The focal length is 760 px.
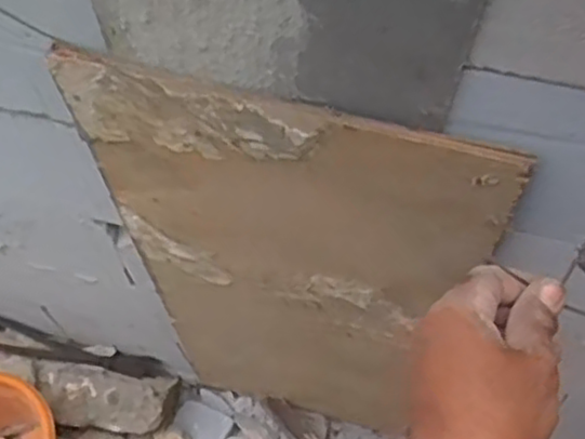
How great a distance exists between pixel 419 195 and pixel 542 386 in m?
0.29

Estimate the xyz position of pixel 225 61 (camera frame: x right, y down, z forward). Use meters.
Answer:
(-0.051, -0.120, 0.578)

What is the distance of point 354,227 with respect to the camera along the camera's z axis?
2.418ft

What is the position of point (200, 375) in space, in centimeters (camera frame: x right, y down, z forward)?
(-17.3, 29.5, 142.5)

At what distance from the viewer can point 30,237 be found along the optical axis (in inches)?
41.75

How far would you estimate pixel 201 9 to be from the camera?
1.757 ft

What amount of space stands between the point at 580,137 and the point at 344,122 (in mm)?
176

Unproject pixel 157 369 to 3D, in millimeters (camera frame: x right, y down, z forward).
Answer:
(-263, 292, 1477)

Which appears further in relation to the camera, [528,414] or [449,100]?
[449,100]

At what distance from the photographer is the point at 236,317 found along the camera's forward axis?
1074 mm

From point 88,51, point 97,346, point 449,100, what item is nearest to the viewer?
point 449,100

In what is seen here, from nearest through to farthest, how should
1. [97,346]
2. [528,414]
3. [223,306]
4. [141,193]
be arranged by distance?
[528,414], [141,193], [223,306], [97,346]

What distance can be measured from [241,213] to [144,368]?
784mm

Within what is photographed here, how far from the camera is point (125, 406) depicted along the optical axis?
1332mm

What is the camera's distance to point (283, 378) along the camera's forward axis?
4.330ft

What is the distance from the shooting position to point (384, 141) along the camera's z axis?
1.913 ft

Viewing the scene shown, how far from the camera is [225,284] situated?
37.65 inches

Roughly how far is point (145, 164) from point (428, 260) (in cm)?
29.8

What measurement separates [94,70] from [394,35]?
0.26m

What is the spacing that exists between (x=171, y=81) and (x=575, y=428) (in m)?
1.15

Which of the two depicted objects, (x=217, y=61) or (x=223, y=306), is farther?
(x=223, y=306)

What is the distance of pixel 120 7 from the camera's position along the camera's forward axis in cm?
56.0

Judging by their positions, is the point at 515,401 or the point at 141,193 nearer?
the point at 515,401
